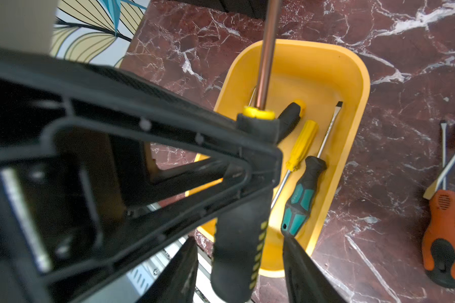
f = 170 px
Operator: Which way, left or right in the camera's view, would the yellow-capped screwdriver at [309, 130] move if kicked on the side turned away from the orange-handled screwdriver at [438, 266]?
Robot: Right
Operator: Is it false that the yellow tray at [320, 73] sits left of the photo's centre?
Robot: Yes
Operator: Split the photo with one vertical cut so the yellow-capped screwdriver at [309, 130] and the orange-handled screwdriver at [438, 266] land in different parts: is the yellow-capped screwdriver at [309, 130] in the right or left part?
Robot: Left
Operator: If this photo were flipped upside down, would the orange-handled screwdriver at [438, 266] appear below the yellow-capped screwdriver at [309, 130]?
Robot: No
